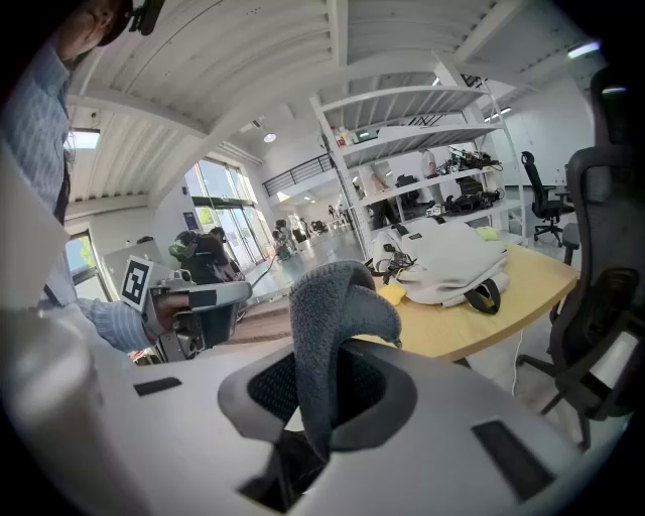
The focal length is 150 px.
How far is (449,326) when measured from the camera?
0.748 ft

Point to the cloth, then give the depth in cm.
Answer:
(333,312), 7.7 cm

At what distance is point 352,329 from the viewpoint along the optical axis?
0.276ft

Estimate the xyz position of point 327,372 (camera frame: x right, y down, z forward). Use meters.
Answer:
(0.003, 0.063, 0.075)

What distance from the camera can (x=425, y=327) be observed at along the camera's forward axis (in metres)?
0.257

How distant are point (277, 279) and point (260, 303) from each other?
648 millimetres

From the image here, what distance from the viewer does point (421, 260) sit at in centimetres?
37.6

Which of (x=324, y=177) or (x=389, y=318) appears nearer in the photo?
(x=389, y=318)

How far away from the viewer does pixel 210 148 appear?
1.634m

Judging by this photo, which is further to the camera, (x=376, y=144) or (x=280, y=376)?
(x=376, y=144)

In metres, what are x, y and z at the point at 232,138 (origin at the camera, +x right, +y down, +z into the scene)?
(-3.331, -4.620, 4.288)

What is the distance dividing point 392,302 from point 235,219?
5.776 metres

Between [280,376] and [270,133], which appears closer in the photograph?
[280,376]

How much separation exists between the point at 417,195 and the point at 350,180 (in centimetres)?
450.6

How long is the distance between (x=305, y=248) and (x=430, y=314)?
4.517m

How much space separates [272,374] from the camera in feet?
0.218

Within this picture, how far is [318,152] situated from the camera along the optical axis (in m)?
5.548

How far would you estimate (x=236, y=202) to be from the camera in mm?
5100
